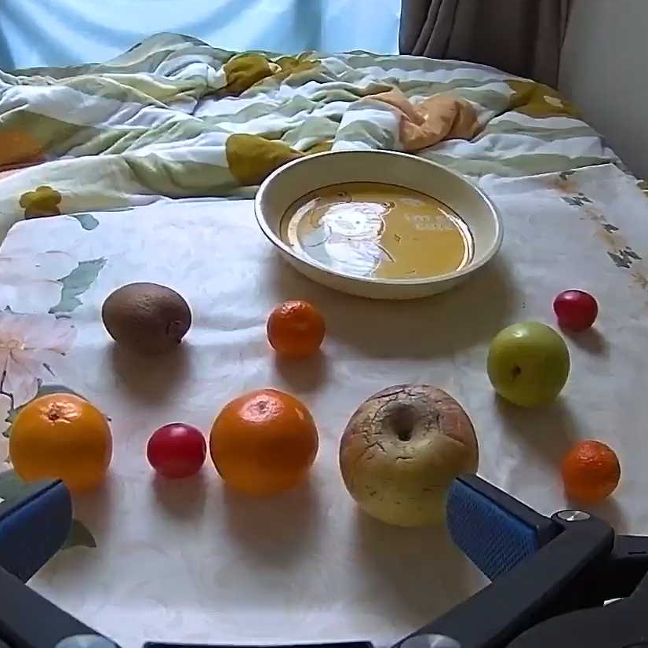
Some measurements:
- Of two statements, 'the red tomato seen at 177,446 is left of the centre' and 'the red tomato seen at 177,446 is right of the centre', which is false, the second or the first?
- the second
- Looking at a transparency of this image from the side where it reads correctly, is the kiwi to the left or right?
- left
- To centre the kiwi in the next shot, should the wrist yaw left or right?
- left
- Which of the red tomato seen at 177,446 or the kiwi would a wiper moving upward from the image's bottom border reach sooner?
- the red tomato
